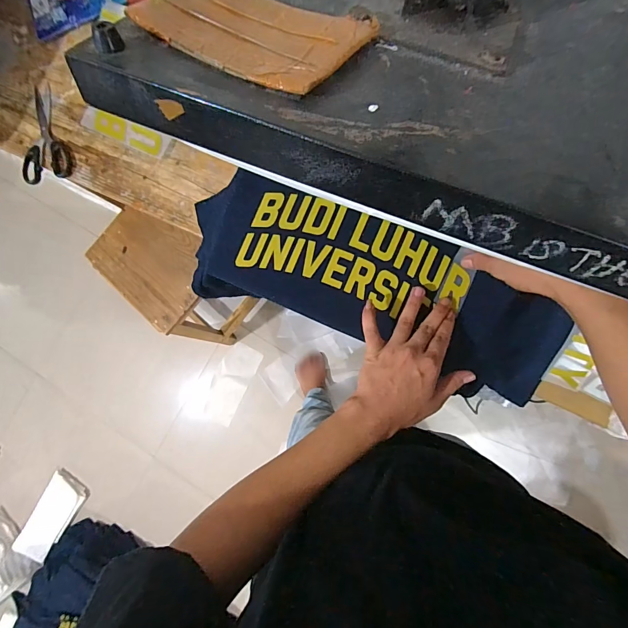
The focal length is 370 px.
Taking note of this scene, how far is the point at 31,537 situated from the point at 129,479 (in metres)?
0.418

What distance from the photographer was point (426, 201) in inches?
8.59

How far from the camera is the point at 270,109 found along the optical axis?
0.228 metres

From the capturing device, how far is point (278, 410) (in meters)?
1.353

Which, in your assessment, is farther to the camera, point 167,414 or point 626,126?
point 167,414

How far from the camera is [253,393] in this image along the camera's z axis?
1371mm

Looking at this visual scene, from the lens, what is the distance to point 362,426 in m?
0.396

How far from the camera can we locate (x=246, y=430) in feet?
4.520

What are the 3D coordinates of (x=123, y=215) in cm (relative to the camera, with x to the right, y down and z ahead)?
(-46.0, -23.8, 90.2)

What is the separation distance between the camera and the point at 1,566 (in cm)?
135.3

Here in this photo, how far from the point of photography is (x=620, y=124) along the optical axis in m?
0.257

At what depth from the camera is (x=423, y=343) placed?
43.3cm

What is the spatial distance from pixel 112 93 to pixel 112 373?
1.536m

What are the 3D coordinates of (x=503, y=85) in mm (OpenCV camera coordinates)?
(136, -164, 268)

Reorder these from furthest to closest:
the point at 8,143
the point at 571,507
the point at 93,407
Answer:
the point at 93,407, the point at 571,507, the point at 8,143

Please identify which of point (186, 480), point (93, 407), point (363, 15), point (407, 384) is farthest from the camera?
point (93, 407)

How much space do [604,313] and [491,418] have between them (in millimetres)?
1053

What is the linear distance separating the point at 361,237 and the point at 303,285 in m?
0.099

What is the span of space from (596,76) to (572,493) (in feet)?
4.248

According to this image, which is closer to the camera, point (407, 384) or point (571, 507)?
point (407, 384)

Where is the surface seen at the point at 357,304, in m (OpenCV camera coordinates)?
(0.057, -0.013, 0.490)

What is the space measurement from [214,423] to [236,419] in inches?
3.38

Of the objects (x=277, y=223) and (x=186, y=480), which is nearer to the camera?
(x=277, y=223)
